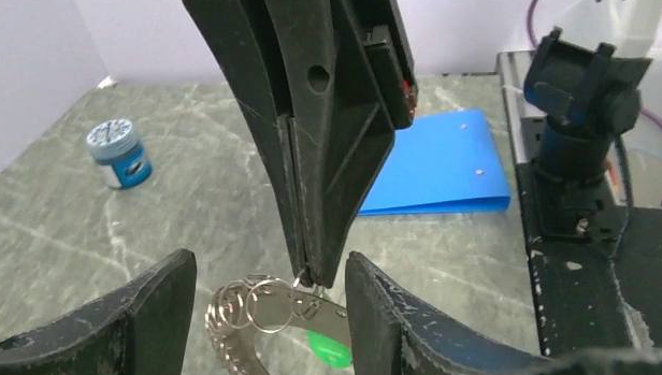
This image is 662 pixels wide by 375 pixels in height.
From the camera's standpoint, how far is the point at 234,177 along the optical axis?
1.902 feet

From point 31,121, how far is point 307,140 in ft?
2.368

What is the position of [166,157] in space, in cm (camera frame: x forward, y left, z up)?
(63.3, 23.1, 4.2)

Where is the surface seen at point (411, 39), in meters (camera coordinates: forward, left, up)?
(0.746, -0.123, 0.231)

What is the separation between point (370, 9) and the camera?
0.184m

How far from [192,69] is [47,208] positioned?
38.5cm

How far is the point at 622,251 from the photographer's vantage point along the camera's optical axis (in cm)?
43.1

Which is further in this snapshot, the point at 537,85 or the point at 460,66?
the point at 460,66

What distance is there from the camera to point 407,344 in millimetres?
78

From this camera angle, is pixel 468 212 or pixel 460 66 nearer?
pixel 468 212

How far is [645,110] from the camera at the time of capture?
583 mm

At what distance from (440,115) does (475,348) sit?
0.551m

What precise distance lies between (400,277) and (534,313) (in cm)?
11.4

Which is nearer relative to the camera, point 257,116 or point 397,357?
point 397,357

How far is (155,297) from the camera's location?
100 mm

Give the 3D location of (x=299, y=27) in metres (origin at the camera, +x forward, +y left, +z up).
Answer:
(0.157, 0.011, 0.054)

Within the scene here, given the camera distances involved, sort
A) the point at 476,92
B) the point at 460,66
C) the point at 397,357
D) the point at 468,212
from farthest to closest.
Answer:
1. the point at 460,66
2. the point at 476,92
3. the point at 468,212
4. the point at 397,357

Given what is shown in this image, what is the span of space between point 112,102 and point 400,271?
601mm

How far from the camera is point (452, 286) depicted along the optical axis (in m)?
0.424

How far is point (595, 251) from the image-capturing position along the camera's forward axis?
1.433 ft

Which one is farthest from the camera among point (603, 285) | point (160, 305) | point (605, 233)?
point (605, 233)

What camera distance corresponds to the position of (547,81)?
1.440ft

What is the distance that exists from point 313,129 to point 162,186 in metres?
0.463
